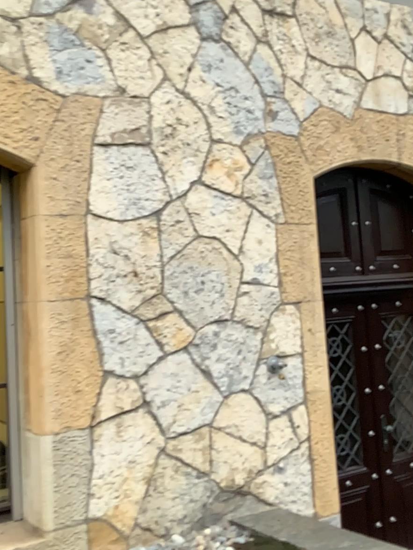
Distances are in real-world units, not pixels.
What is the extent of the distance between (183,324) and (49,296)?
2.62ft

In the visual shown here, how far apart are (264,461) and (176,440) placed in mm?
634

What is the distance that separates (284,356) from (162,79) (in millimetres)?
1846

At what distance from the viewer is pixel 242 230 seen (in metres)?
4.50

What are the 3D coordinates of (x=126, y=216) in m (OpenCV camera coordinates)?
(-0.44, -0.33, 4.09)

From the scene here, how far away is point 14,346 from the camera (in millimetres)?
3932

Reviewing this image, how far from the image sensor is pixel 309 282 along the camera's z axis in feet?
15.7

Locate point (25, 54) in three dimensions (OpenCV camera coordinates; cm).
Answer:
(-94, -114, 378)

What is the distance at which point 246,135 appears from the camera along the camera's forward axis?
4550 millimetres

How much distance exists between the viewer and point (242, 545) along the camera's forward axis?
3888mm

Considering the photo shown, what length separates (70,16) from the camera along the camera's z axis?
393cm

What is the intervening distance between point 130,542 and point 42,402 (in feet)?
2.81

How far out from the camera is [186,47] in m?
4.33

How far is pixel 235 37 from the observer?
454 centimetres

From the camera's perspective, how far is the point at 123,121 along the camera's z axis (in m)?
4.09

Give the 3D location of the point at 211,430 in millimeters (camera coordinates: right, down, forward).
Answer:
(29, 877, 4304)

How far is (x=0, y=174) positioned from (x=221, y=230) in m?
1.31

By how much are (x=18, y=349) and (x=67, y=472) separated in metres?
0.67
